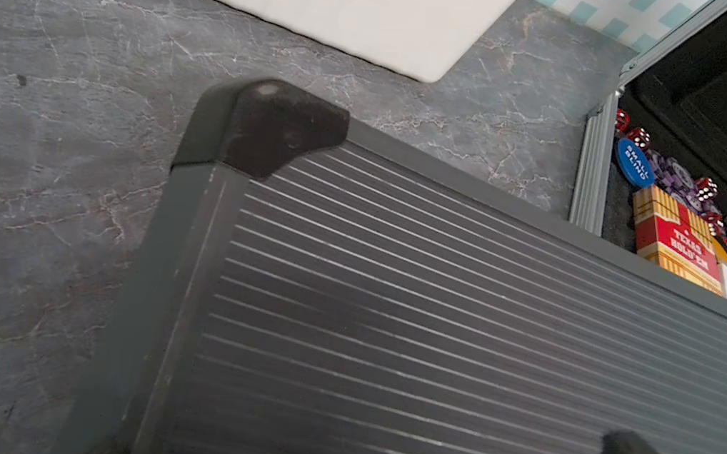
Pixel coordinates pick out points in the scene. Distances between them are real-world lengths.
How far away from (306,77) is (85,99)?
128 millimetres

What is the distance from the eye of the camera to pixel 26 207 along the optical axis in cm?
20.1

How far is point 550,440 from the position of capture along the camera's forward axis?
0.16 meters

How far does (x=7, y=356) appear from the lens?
180 millimetres

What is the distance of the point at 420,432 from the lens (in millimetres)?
141

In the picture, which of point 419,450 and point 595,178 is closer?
point 419,450

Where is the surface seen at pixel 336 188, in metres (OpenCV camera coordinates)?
(-0.009, -0.013, 0.160)

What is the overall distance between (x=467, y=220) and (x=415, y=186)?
0.079 ft

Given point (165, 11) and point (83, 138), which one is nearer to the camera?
point (83, 138)

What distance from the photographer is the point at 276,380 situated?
127 millimetres

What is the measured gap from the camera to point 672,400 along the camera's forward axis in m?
0.20

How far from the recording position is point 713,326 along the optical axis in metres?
0.23

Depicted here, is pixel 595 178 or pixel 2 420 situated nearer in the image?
pixel 2 420

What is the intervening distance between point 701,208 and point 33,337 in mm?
511

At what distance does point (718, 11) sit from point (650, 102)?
8.4 cm

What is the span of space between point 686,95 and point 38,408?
0.52 m

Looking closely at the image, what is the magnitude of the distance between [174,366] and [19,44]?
0.20 m

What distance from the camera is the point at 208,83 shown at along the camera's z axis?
26.8 cm

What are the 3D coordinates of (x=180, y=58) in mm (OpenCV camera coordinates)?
(-104, -90, 266)

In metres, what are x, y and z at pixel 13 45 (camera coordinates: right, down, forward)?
(-0.168, -0.082, 0.224)

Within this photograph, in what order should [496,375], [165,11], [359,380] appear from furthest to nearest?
1. [165,11]
2. [496,375]
3. [359,380]

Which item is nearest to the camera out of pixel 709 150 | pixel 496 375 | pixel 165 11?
pixel 496 375

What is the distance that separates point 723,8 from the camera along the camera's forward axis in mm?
366
